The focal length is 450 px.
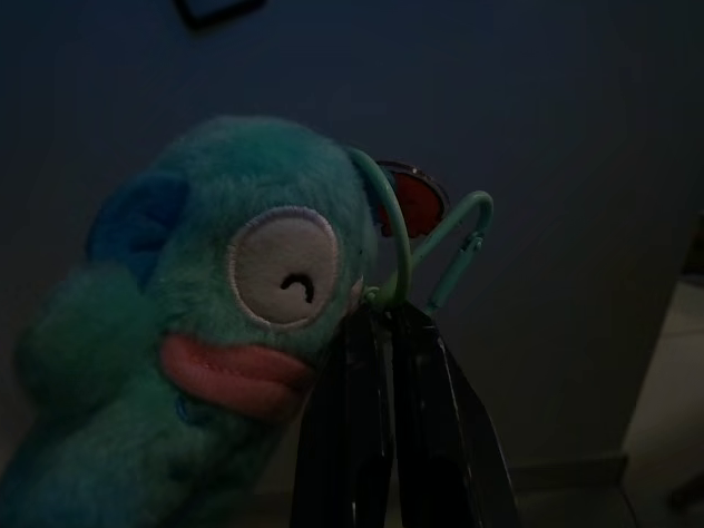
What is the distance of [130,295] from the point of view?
9.3 centimetres

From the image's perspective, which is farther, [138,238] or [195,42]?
[195,42]

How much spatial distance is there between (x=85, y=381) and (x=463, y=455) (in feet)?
0.242

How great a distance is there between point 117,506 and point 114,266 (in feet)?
0.152

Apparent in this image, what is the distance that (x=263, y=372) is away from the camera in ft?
0.306

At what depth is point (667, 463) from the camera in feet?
2.752

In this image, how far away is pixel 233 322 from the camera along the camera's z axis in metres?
0.092

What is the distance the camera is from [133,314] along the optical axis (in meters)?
0.092

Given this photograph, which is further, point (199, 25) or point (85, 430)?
point (199, 25)

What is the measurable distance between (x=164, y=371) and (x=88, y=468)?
0.069 ft

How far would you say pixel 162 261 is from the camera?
9.5 centimetres

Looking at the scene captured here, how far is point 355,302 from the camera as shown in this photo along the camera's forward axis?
0.342 ft

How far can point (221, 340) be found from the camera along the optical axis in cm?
9.0

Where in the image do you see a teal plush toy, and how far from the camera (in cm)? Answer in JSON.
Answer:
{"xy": [216, 319], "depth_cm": 9.1}

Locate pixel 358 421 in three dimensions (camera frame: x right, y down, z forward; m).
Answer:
(0.001, 0.025, 0.073)

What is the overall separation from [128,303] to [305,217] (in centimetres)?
4.0

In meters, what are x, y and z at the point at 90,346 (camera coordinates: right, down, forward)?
(-0.053, 0.017, 0.091)

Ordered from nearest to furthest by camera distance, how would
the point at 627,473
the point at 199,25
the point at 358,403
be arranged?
the point at 358,403 → the point at 199,25 → the point at 627,473
